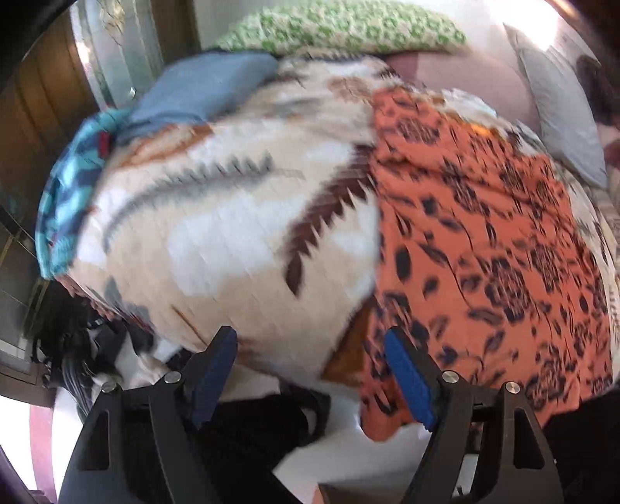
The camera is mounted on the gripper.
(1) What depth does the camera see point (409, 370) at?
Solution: ~8.1 centimetres
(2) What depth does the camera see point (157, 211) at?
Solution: ~21.7 centimetres
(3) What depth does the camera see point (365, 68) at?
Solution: ~44.1 centimetres
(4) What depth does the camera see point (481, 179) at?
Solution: ~23.2 centimetres
